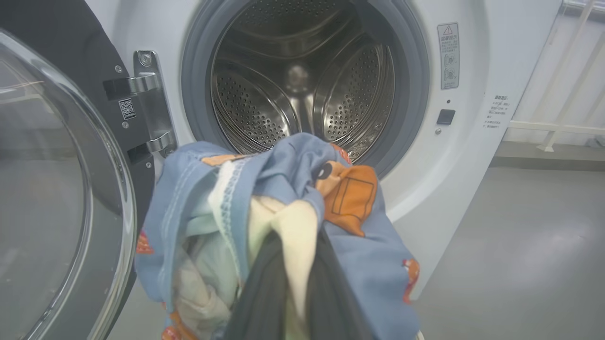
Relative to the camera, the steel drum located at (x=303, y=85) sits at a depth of 63 centimeters.
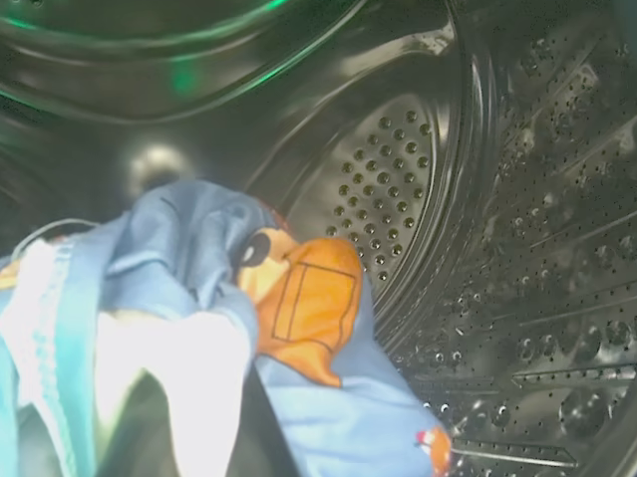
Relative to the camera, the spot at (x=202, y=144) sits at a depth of 36 centimeters.
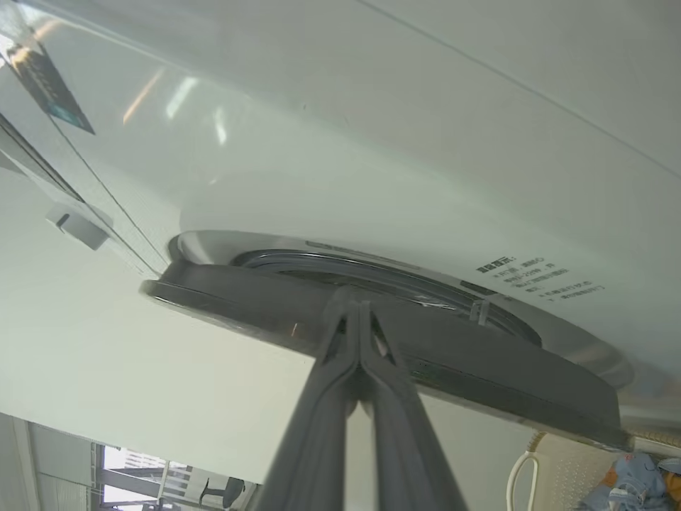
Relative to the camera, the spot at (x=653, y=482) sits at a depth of 43 centimeters.
